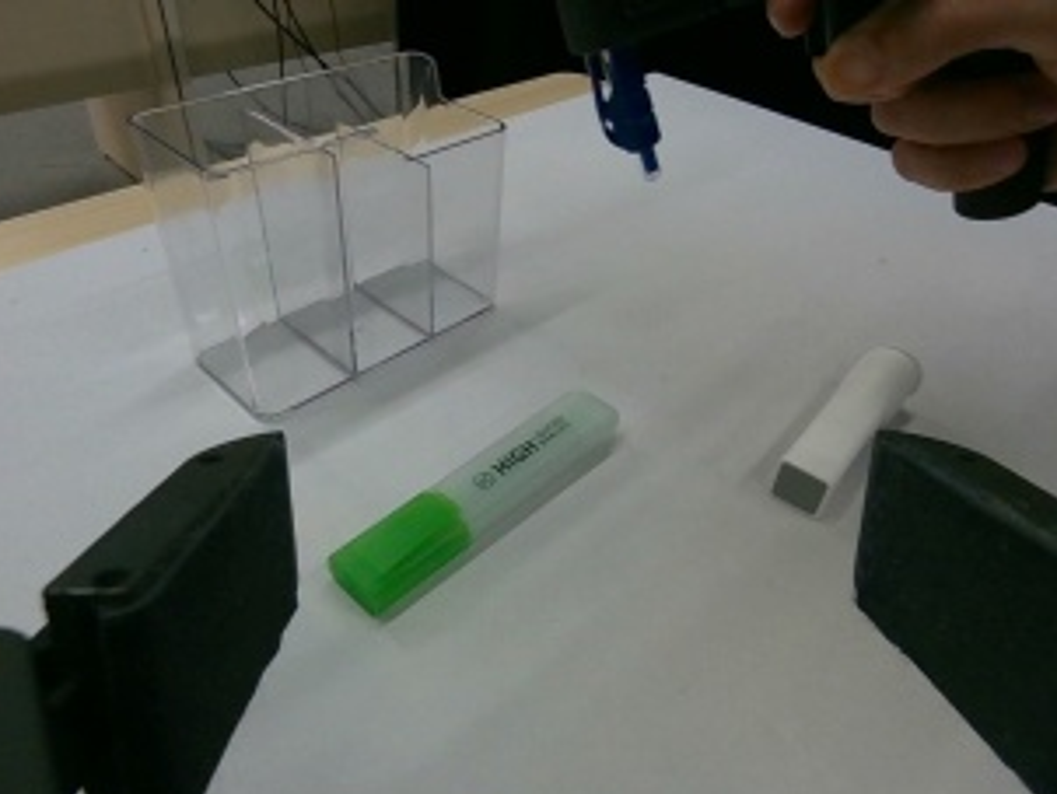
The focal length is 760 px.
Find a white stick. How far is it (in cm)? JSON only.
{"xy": [848, 428], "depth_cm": 27.6}
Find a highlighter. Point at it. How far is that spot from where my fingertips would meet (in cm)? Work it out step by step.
Where the fingertips would meet: at (582, 470), depth ≈ 11.4 cm
Highlighter: at (477, 501), depth ≈ 25.1 cm
Ahead = object depth − fingertip depth = 25.1 − 11.4 = 13.7 cm
Right of the fingertips ≈ -2.3 cm
Down from the fingertips ≈ 1.9 cm
Straight-line distance = √(ahead² + right² + down²) = √(13.7² + (-2.3)² + 1.9²) = 14.0 cm
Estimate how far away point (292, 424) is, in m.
0.29
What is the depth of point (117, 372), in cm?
31.1
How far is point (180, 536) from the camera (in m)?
0.07
